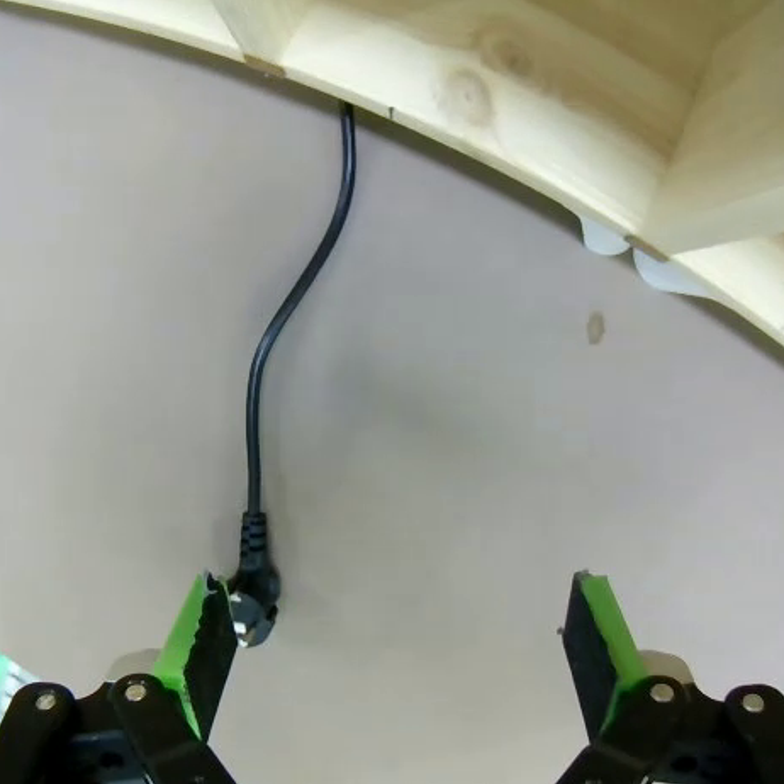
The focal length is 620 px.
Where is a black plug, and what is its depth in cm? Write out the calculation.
Position in the image: (257, 582)
Opposite edges: (229, 579), (279, 579)
Span in the image = 279 − 229 = 50 px
Real span ≈ 2.7 cm
Depth = focal length × real span / span in the image = 620 × 2.7 / 50 = 33.5 cm
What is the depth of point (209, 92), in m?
0.30
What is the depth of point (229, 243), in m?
0.31
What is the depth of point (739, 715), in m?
0.08
